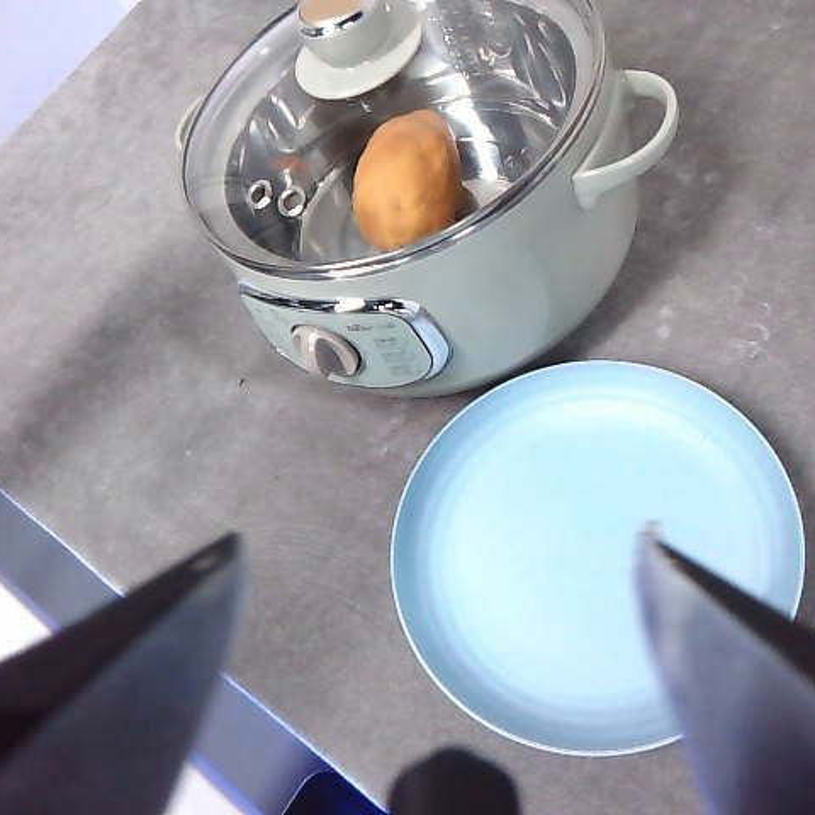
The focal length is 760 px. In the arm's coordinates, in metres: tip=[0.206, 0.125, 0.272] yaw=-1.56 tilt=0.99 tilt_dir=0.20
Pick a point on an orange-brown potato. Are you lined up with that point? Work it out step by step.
Orange-brown potato: at (408, 180)
Spot straight below the gripper: (595, 780)
Offset right in the picture ≈ -0.062 m
Offset up in the picture ≈ 0.292 m
Picture right, in the arm's axes = (cos(yaw), sin(yaw)) = (cos(-1.56), sin(-1.56)) = (0.011, -1.000)
Picture up, in the arm's axes = (-sin(yaw), cos(yaw)) = (1.000, 0.011)
Move = offset right · picture right + offset up · picture up = -0.062 · (0.011, -1.000) + 0.292 · (1.000, 0.011) = (0.291, 0.065) m
New position = tip + move = (0.206, 0.125) + (0.291, 0.065) = (0.497, 0.190) m
Length of the move = √(0.291² + 0.065²) = 0.298 m
Lined up (within 0.02 m)? 0.298 ≥ 0.02, so no
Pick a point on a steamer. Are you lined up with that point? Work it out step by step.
Steamer: at (462, 272)
Spot straight below the gripper: (595, 780)
Offset right in the picture ≈ -0.029 m
Offset up in the picture ≈ 0.204 m
Picture right, in the arm's axes = (cos(yaw), sin(yaw)) = (cos(-1.56), sin(-1.56)) = (0.011, -1.000)
Picture up, in the arm's axes = (-sin(yaw), cos(yaw)) = (1.000, 0.011)
Move = offset right · picture right + offset up · picture up = -0.029 · (0.011, -1.000) + 0.204 · (1.000, 0.011) = (0.204, 0.031) m
New position = tip + move = (0.206, 0.125) + (0.204, 0.031) = (0.410, 0.156) m
Length of the move = √(0.204² + 0.031²) = 0.206 m
Lined up (within 0.02 m)? 0.206 ≥ 0.02, so no
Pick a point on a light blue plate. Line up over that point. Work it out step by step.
Light blue plate: at (598, 554)
Spot straight below the gripper: (595, 780)
Offset right in the picture ≈ 0.014 m
Offset up in the picture ≈ 0.103 m
Picture right, in the arm's axes = (cos(yaw), sin(yaw)) = (cos(-1.56), sin(-1.56)) = (0.011, -1.000)
Picture up, in the arm's axes = (-sin(yaw), cos(yaw)) = (1.000, 0.011)
Move = offset right · picture right + offset up · picture up = 0.014 · (0.011, -1.000) + 0.103 · (1.000, 0.011) = (0.103, -0.013) m
New position = tip + move = (0.206, 0.125) + (0.103, -0.013) = (0.309, 0.112) m
Length of the move = √(0.103² + (-0.013)²) = 0.104 m
Lined up already (within 0.02 m)? 0.104 ≥ 0.02, so no
